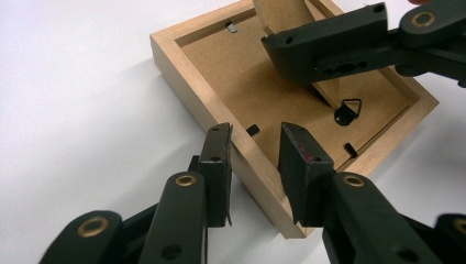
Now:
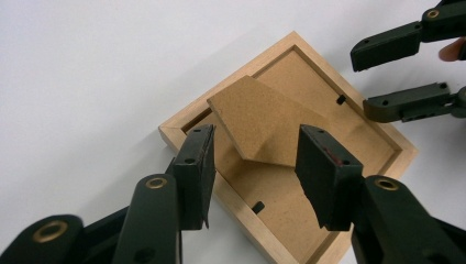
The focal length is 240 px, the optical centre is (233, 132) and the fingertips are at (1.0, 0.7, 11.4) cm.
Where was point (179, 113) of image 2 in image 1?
[174, 27]
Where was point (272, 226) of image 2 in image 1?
[265, 147]
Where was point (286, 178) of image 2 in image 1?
[286, 101]
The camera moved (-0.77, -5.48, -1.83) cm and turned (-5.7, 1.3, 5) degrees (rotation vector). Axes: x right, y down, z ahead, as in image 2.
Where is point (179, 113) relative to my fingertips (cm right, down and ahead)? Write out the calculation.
In image 1: (174, 27)
Lens distortion: small
With the camera's turn undone = (174, 27) rotated by (5.7, -1.3, -5) degrees = (155, 3)
Shift in y = 3 - 113 = -110 px
Pixels from centre = 3 - 132 = -129 px
Depth = (focal length * move down - pixels from centre * move ahead) / shift = (240 * (-5.48) - (-129) * (-1.83)) / (-110) = (-1315.2 - 236.07) / (-110) = -1551.27 / (-110) = 14.1 cm
Right of the camera = (x - centre x) * depth / focal length = (179 - 233) * 14.1 / 240 = -3.2 cm
Down from the camera = (y - centre y) * depth / focal length = (113 - 132) * 14.1 / 240 = -1.1 cm
Offset = (right, down, depth) - fingertips = (-3.2, -1.1, 14.1) - (1.0, 0.7, 11.4) = (-4.2, -1.8, 2.7) cm
Would the fingertips close on that exact spot? no
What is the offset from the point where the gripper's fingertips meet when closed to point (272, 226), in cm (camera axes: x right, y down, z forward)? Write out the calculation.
In image 1: (265, 147)
Lens distortion: small
With the camera's turn undone = (265, 147) rotated by (5.7, -1.3, -5) degrees = (260, 121)
Shift in y = 121 - 226 = -105 px
Pixels from centre = 121 - 132 = -11 px
Depth = (focal length * move down - pixels from centre * move ahead) / shift = (240 * (-5.48) - (-11) * (-1.83)) / (-105) = (-1315.2 - 20.13) / (-105) = -1335.33 / (-105) = 12.7 cm
Right of the camera = (x - centre x) * depth / focal length = (272 - 233) * 12.7 / 240 = 2.1 cm
Down from the camera = (y - centre y) * depth / focal length = (226 - 132) * 12.7 / 240 = 5.0 cm
Offset = (right, down, depth) - fingertips = (2.1, 5.0, 12.7) - (1.0, 0.7, 11.4) = (1.1, 4.3, 1.3) cm
Would the fingertips close on that exact spot? no
